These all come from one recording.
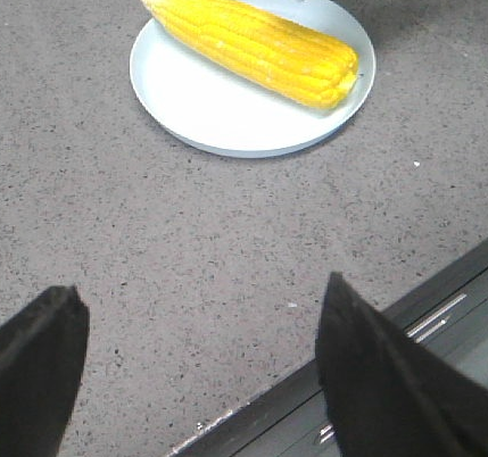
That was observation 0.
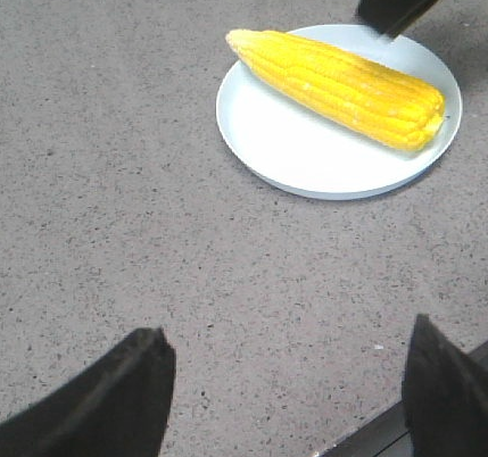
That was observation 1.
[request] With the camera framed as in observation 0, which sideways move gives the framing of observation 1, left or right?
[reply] left
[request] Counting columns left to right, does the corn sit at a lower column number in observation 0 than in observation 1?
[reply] yes
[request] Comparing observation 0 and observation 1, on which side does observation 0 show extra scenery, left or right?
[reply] right
